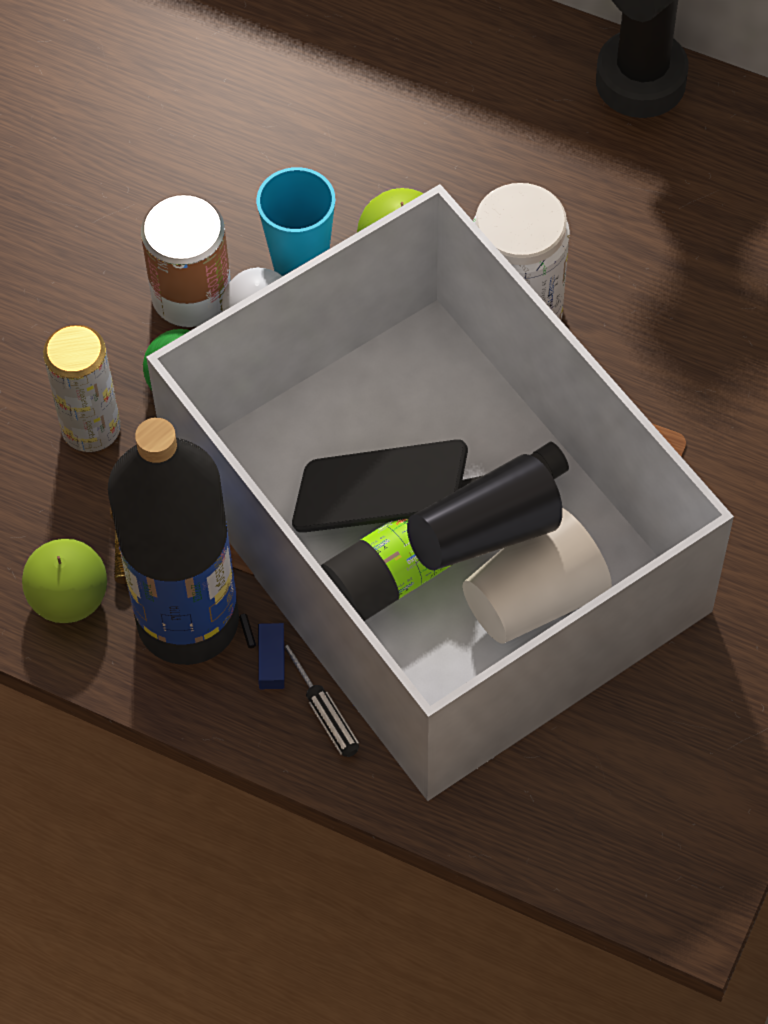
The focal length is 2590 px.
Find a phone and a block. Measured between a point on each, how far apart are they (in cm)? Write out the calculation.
Phone: pixel (377, 485), depth ≈ 222.4 cm
Block: pixel (271, 656), depth ≈ 217.8 cm
Difference in the image plane ≈ 17.0 cm
Depth difference = 222.4 − 217.8 = 4.6 cm
Total distance = √(difference in the image plane² + depth difference²) = √(17.0² + 4.6²) = 17.6 cm
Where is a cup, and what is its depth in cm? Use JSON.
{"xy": [296, 216], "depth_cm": 236.0}
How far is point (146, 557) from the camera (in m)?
2.030
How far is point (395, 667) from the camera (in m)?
2.005
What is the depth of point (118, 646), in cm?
220.5
